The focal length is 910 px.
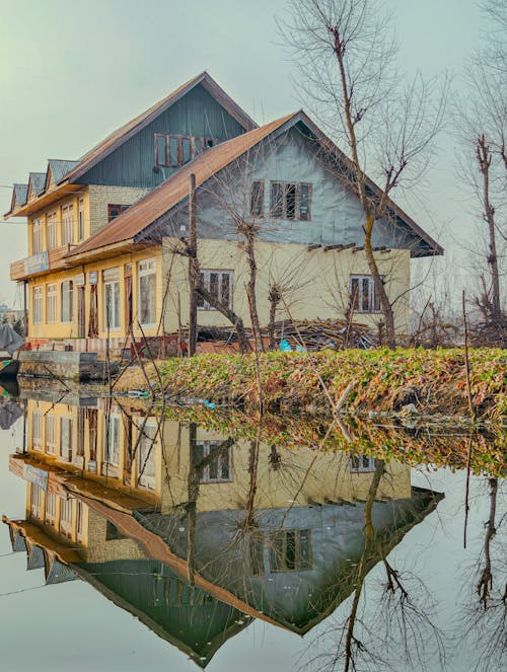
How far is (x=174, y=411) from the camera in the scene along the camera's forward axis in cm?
1698

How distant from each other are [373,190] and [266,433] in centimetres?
1652

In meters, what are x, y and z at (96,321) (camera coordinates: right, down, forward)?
(-5.83, -0.53, 33.84)

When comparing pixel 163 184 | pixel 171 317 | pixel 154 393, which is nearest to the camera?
pixel 154 393

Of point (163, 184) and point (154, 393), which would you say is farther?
point (163, 184)

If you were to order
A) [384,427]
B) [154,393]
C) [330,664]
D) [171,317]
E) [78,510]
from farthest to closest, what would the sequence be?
[171,317] → [154,393] → [384,427] → [78,510] → [330,664]

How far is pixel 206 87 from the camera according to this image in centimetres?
3531

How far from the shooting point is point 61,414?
17.2 m

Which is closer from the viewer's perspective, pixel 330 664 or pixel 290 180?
pixel 330 664

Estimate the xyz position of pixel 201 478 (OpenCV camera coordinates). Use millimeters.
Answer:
(-502, 1375, 8750)

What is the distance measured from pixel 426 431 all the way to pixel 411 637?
8351 millimetres

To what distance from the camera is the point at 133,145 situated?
34.3 metres

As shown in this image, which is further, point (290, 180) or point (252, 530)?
point (290, 180)

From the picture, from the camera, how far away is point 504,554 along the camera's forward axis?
546 centimetres

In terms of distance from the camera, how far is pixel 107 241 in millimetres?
29094

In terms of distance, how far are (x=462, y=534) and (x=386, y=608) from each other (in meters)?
1.89

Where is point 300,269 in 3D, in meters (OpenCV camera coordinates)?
(1.48, -2.11, 28.64)

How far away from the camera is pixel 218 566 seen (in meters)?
5.28

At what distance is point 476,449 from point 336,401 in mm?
4610

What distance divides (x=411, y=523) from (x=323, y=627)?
98.4 inches

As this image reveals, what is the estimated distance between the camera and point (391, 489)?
26.0 ft

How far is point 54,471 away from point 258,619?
5.87 meters

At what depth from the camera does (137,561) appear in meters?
5.46
